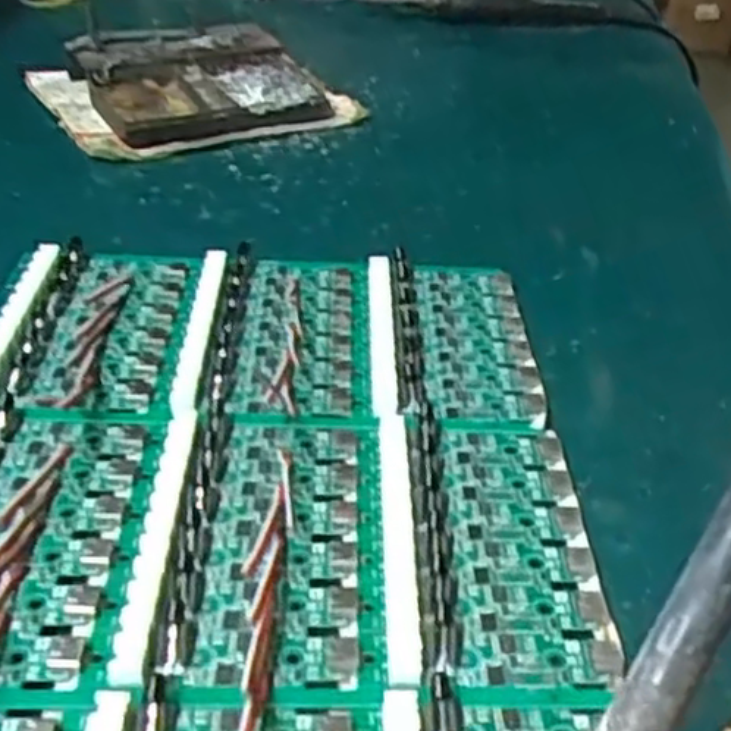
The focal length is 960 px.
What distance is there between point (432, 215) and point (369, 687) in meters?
0.257

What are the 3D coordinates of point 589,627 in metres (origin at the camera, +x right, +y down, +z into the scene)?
(0.057, 0.067, 0.242)

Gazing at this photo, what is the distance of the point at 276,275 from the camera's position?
0.377 meters

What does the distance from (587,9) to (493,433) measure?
1.597 ft

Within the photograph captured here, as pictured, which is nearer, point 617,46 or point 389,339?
point 389,339

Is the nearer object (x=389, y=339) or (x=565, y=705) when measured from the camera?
(x=565, y=705)

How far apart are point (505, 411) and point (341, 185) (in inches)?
6.99

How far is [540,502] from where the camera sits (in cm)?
28.0

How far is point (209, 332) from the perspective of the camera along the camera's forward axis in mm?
336

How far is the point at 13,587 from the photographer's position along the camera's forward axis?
0.803 feet

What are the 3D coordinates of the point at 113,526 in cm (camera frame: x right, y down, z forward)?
(-6.8, 4.3, 26.4)

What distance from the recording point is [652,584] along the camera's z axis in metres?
0.259

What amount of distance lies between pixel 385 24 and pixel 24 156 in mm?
294

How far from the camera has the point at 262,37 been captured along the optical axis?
1.813 ft

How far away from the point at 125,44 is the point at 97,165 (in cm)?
9.8

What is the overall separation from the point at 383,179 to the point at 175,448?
220mm

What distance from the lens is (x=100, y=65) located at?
506mm

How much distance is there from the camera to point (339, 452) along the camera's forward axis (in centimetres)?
29.4

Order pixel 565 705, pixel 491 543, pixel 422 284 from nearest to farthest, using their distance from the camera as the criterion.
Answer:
pixel 565 705
pixel 491 543
pixel 422 284

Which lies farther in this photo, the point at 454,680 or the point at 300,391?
the point at 300,391

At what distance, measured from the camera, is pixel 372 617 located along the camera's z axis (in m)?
0.241

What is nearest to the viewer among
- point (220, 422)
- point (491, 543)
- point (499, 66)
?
point (491, 543)

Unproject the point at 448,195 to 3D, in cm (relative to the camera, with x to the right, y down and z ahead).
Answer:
(3.9, -8.0, 45.3)
